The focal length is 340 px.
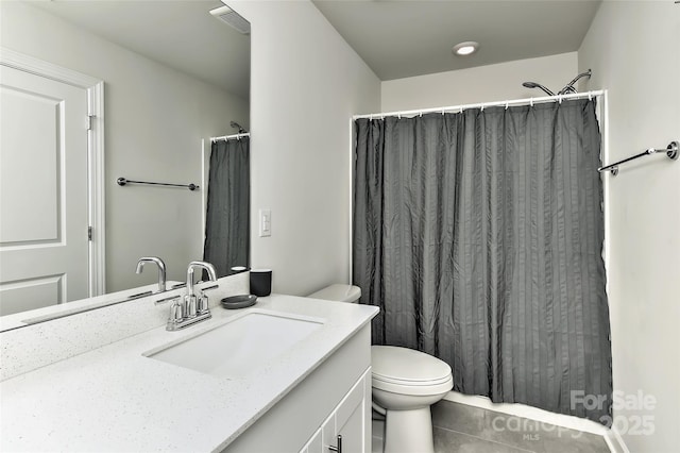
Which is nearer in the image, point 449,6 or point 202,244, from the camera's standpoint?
point 202,244

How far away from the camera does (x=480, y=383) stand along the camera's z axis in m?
2.06

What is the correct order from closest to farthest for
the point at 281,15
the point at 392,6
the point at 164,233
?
the point at 164,233
the point at 281,15
the point at 392,6

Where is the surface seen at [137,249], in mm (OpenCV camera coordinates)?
(-607, 69, 1017)

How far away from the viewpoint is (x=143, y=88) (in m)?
1.04

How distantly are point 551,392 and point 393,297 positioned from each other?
102cm

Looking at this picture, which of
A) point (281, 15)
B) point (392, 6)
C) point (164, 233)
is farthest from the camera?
point (392, 6)

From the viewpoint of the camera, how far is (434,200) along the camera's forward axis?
85.7 inches

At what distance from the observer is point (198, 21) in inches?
49.4

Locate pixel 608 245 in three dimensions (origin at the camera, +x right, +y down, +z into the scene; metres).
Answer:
(1.44, 0.10, 1.82)

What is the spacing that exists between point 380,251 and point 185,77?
157 cm

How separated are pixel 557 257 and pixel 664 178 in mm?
772

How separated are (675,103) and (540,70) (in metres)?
1.70

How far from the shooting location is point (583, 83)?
2.33 metres

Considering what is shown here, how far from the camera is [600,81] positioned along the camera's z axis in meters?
1.93

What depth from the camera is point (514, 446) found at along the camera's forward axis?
177cm

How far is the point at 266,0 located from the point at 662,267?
1.94m

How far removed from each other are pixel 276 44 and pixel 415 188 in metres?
1.20

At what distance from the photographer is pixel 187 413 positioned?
1.98 feet

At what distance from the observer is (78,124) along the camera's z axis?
33.8 inches

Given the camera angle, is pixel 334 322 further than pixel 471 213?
No

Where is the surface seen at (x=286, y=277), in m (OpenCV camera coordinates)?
(-0.27, 0.25, 1.70)

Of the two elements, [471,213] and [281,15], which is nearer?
[281,15]
